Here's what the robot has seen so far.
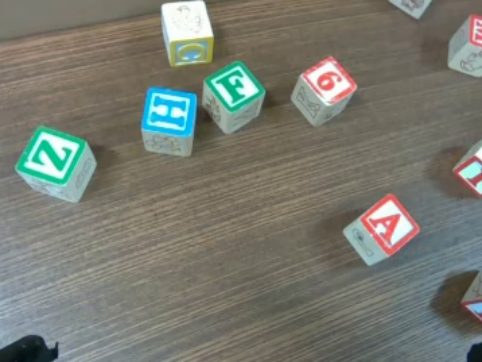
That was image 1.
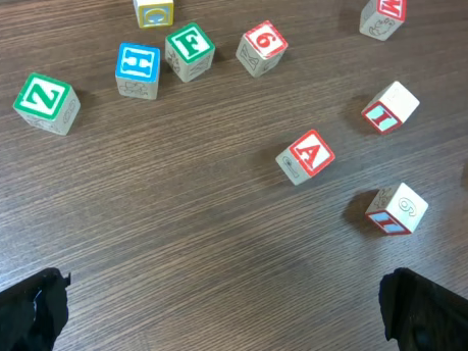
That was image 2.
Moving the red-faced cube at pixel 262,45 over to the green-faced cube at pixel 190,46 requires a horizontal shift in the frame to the left.
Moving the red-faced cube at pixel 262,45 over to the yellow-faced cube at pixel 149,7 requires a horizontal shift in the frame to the left.
